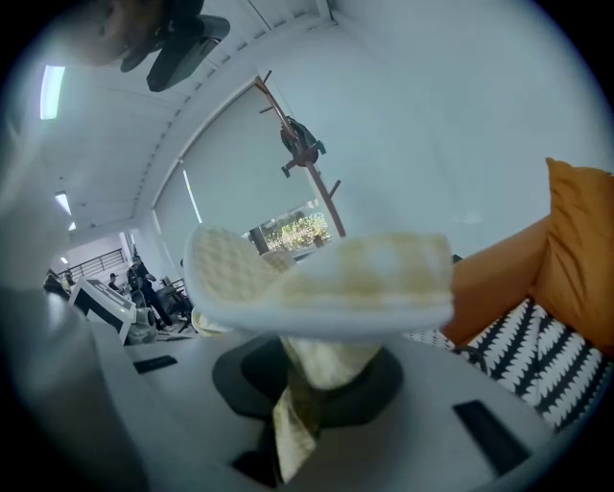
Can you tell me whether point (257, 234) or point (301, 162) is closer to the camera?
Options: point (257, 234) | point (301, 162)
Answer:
point (301, 162)
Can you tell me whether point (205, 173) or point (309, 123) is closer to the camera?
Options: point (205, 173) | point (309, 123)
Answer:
point (309, 123)
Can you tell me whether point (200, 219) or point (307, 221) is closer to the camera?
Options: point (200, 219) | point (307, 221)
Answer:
point (307, 221)
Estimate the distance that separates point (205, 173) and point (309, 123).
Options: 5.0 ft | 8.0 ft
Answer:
5.0 ft
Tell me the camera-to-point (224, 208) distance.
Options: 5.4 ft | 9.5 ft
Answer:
5.4 ft
